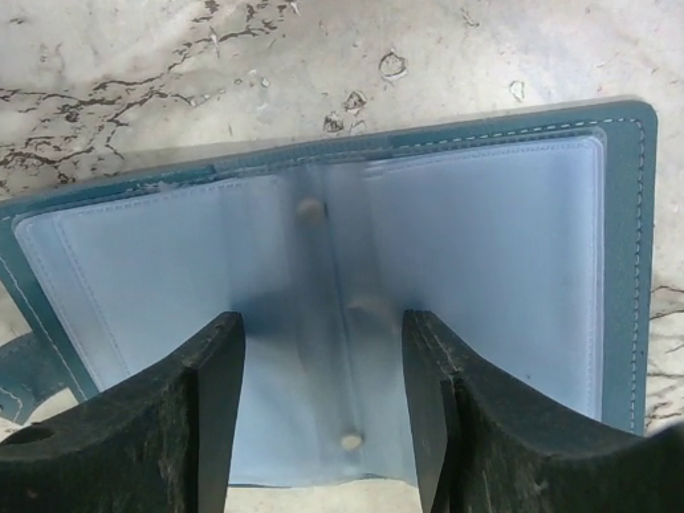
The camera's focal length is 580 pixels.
pixel (115, 412) or pixel (493, 284) farther away: Pixel (493, 284).
pixel (336, 420) distance from viewpoint: 0.17 meters.
pixel (655, 259) z-depth: 0.14 meters.
distance from pixel (552, 273) to pixel (300, 203): 0.06 meters.
real distance pixel (655, 259) to pixel (493, 284): 0.04 meters.
distance camera to pixel (552, 273): 0.14 meters.
